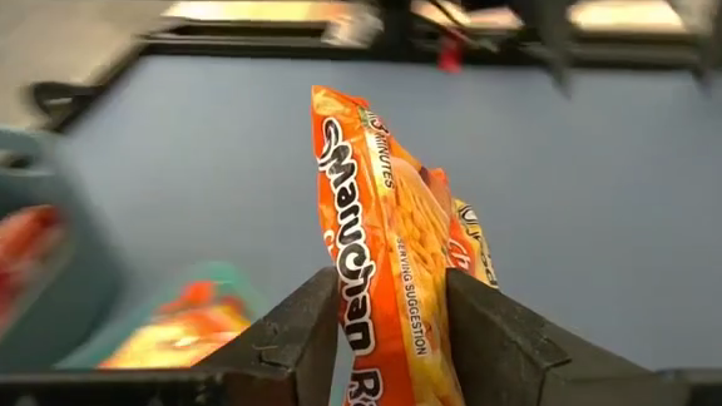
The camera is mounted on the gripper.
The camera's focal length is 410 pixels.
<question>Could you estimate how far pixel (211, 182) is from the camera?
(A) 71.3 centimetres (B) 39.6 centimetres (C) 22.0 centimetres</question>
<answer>B</answer>
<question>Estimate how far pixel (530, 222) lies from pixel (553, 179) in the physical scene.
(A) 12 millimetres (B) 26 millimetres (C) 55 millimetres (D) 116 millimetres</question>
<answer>C</answer>
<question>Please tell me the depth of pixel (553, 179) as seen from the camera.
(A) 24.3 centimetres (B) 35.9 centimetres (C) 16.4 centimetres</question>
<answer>B</answer>
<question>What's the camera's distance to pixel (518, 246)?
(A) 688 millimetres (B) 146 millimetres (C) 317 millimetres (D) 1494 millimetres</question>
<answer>C</answer>
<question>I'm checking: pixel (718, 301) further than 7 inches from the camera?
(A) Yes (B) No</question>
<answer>A</answer>
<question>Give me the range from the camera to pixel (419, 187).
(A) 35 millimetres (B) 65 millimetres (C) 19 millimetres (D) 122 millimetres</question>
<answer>D</answer>
